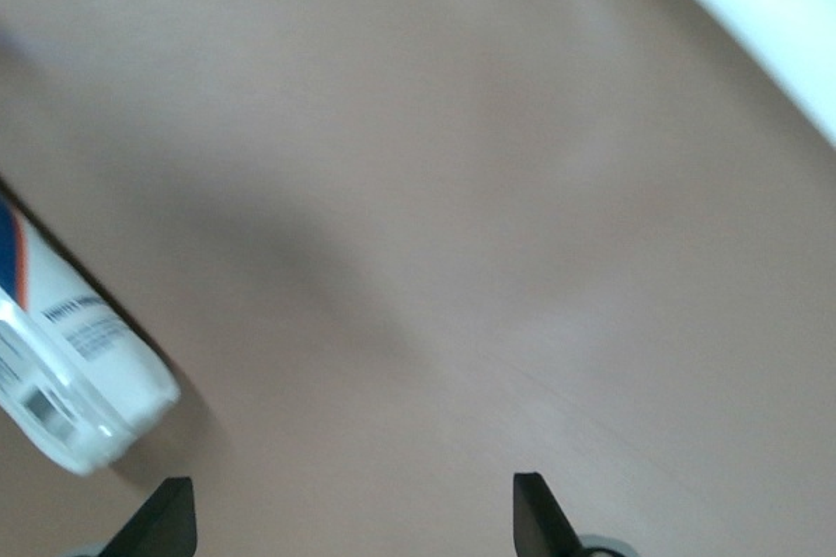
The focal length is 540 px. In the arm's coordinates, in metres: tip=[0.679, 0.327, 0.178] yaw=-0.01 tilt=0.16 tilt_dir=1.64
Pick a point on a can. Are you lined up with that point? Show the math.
Can: at (37, 347)
Where the gripper would land: (375, 392)
Gap right in the image ≈ -0.171 m
Gap up in the image ≈ 0.034 m
Image right, in the arm's axes = (cos(yaw), sin(yaw)) = (cos(-0.01), sin(-0.01)) = (1.000, -0.010)
Image up, in the arm's axes = (-sin(yaw), cos(yaw)) = (0.010, 1.000)
Move = gap right × image right + gap up × image up = -0.171 × (1.000, -0.010) + 0.034 × (0.010, 1.000) = (-0.171, 0.036) m
Goal = tip + move = (0.679, 0.327) + (-0.171, 0.036) = (0.508, 0.363) m
Distance to move = √((-0.171)² + 0.036²) = 0.175 m
Lined up (within 0.02 m)? 0.175 ≥ 0.02, so no
